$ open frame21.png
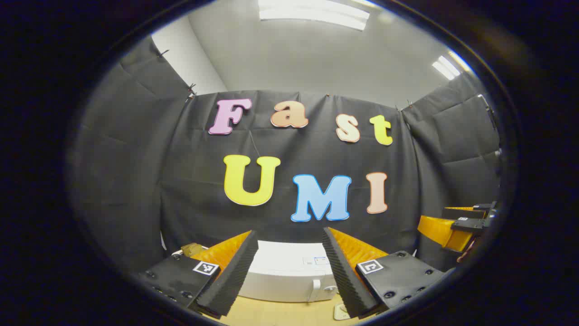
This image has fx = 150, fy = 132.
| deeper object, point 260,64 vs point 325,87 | Point 325,87. |
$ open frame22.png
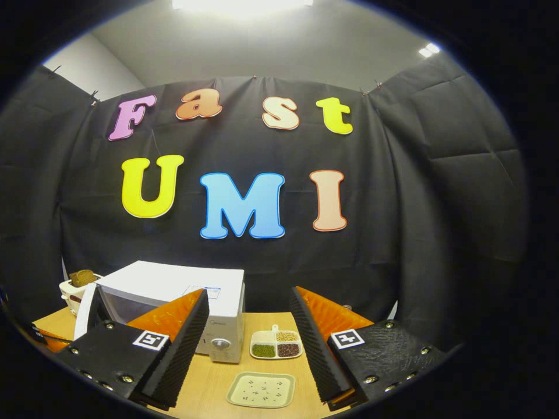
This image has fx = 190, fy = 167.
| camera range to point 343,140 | 110.2 centimeters. |
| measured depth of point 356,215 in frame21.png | 78.9 centimeters. |
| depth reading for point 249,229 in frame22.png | 92.8 centimeters. |
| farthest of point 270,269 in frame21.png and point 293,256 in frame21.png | Point 293,256 in frame21.png. |
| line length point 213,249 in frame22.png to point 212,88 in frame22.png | 116.2 centimeters. |
